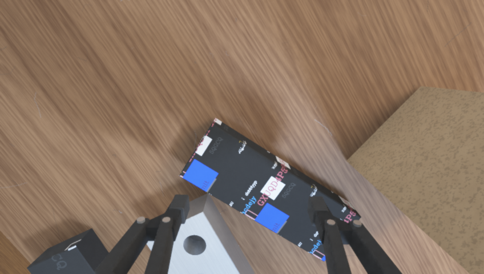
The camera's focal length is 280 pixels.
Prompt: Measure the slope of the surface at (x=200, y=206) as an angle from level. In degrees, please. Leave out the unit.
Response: 90

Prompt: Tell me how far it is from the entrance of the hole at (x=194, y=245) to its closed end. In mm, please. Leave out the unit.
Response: 20

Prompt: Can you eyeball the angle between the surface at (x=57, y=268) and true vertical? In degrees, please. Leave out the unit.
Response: 90

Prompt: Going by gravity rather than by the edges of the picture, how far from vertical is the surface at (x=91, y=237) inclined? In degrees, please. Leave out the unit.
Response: 0

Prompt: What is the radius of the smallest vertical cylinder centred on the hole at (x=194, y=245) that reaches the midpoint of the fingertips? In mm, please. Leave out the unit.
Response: 66

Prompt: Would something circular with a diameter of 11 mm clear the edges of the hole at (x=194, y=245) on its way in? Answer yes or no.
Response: Yes.

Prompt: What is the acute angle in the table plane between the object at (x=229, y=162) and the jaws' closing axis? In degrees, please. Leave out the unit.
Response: 33

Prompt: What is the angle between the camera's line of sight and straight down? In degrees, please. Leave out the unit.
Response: 14

